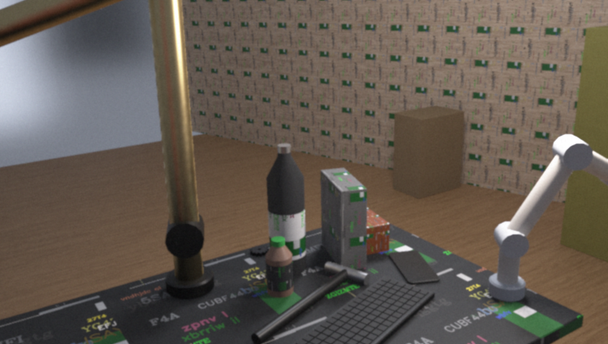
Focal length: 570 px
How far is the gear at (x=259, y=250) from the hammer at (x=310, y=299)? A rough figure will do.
about 1 ft
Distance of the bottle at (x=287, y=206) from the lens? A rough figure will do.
about 4 ft
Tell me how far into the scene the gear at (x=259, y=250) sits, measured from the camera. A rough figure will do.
about 5 ft
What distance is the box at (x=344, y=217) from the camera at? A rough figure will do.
about 4 ft
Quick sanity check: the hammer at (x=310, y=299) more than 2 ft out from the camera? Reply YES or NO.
YES
